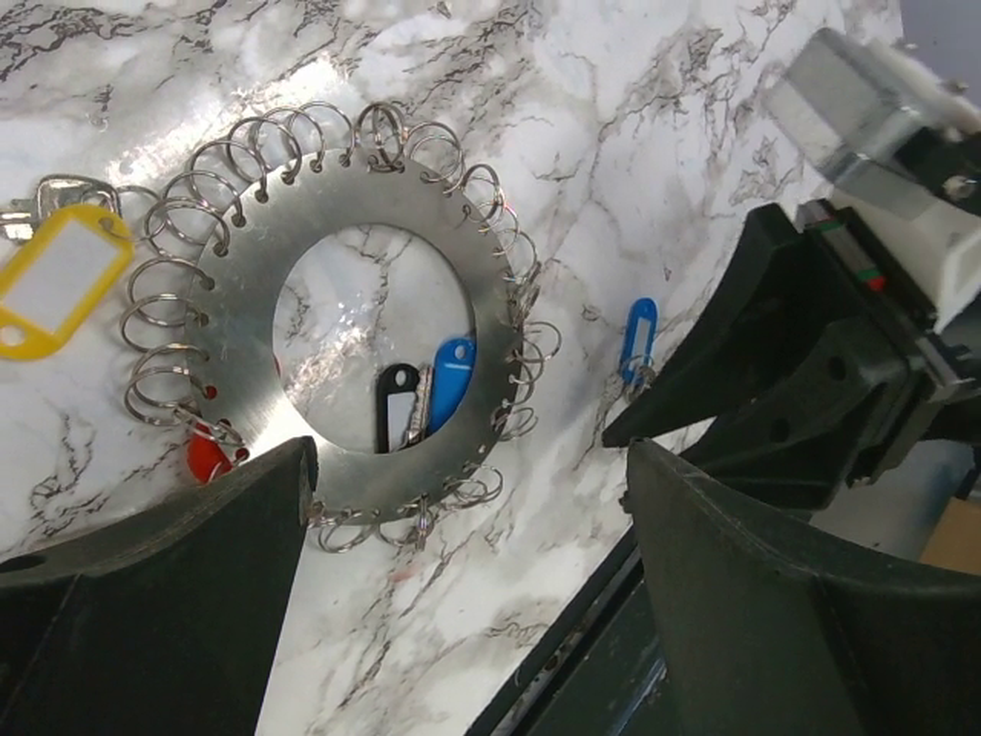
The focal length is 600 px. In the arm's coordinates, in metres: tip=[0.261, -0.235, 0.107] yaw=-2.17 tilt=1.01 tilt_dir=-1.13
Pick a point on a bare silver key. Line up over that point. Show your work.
Bare silver key: at (59, 190)
Going straight down, the gripper lands at: (319, 415)
Gap right in the picture ~ -0.076 m
Gap up in the picture ~ 0.069 m
Picture right, in the arm's axes = (cos(yaw), sin(yaw)) = (cos(-2.17), sin(-2.17)) = (-0.564, -0.826)
Picture up, in the arm's axes = (-sin(yaw), cos(yaw)) = (0.826, -0.564)
Move = gap right * picture right + gap up * picture up = -0.076 * (-0.564, -0.826) + 0.069 * (0.826, -0.564) = (0.100, 0.024) m
Target = tip + move = (0.261, -0.235) + (0.100, 0.024) = (0.361, -0.211) m
Length of the move = sqrt(0.100**2 + 0.024**2) = 0.103 m
Lined up before moving (within 0.02 m)? 0.103 >= 0.02, so no
